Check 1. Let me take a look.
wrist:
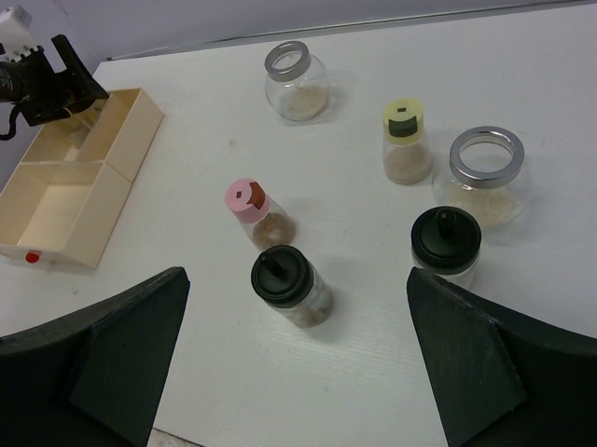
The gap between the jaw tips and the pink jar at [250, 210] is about two hundred eighty-seven millimetres.
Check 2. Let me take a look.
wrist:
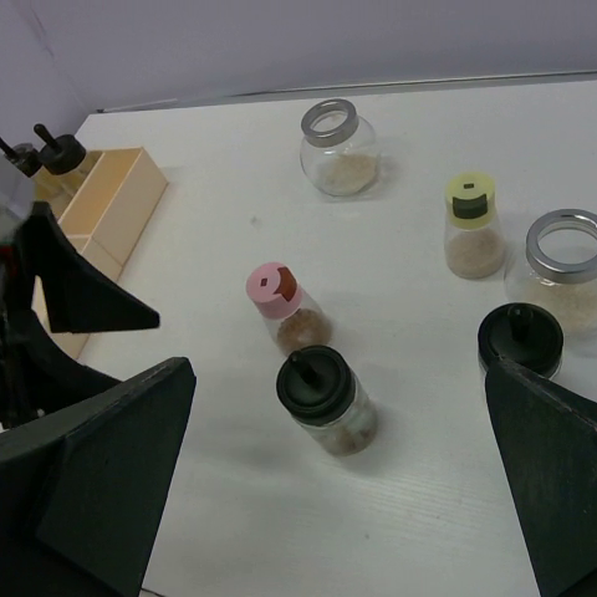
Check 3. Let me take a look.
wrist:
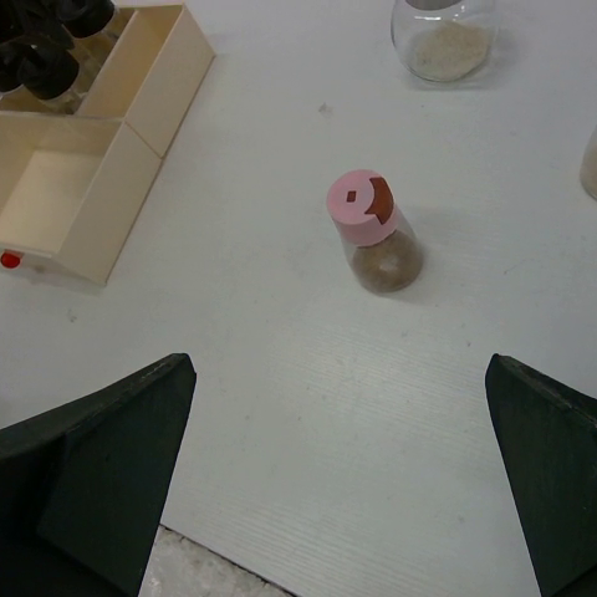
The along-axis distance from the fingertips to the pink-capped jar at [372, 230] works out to one hundred eighty-four millimetres.
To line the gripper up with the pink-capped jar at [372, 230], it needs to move twenty-four millimetres to the right.
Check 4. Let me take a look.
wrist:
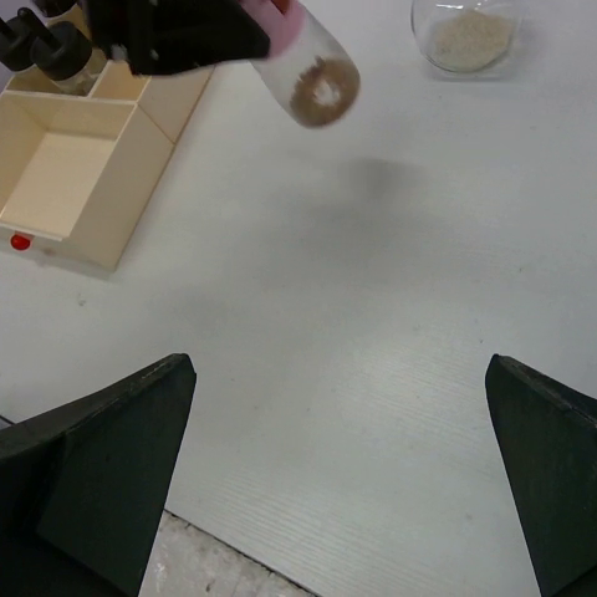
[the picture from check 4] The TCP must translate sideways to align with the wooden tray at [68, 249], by two hundred seventy-six millimetres to the left.
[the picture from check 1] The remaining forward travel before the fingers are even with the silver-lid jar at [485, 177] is one hundred eighty-seven millimetres.
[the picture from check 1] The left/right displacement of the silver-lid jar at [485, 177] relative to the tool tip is one hundred eighty-five millimetres to the right.
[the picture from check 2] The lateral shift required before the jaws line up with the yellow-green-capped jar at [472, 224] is one hundred twenty-eight millimetres to the right.
